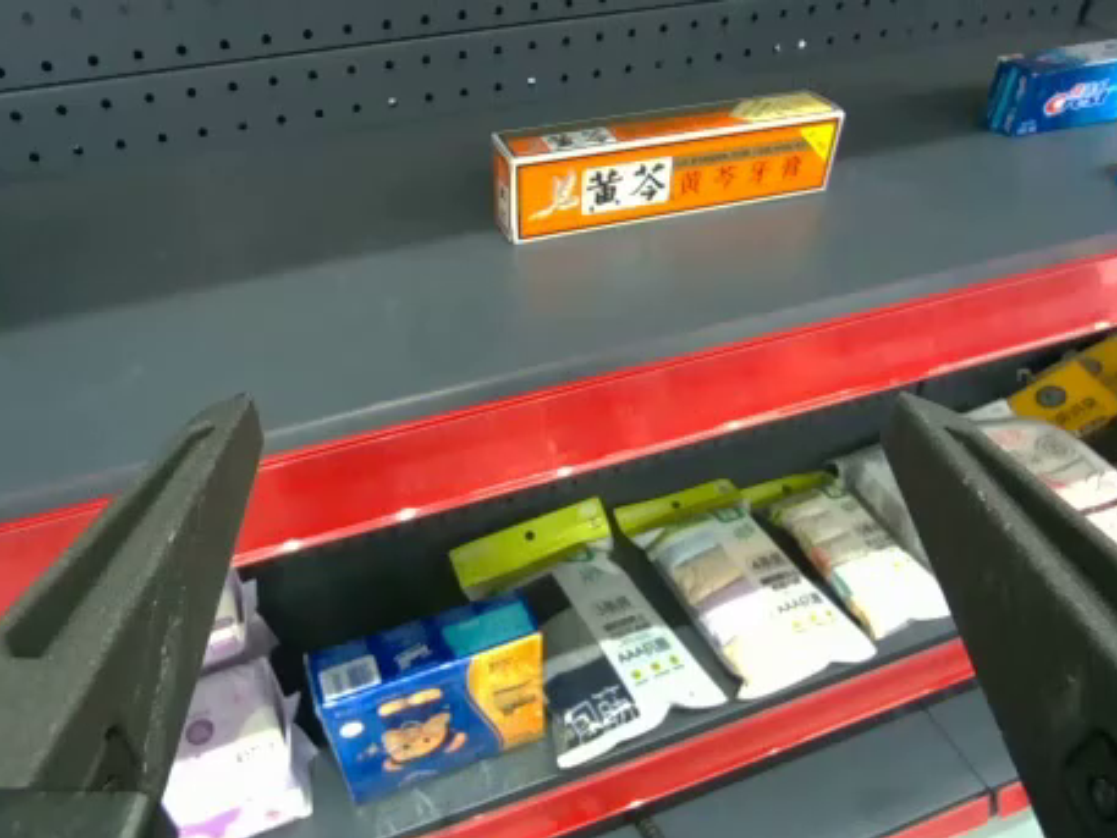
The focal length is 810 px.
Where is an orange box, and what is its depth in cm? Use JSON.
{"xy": [629, 169], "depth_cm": 41.3}
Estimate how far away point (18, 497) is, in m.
0.29
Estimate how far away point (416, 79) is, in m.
0.54
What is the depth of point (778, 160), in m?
0.44
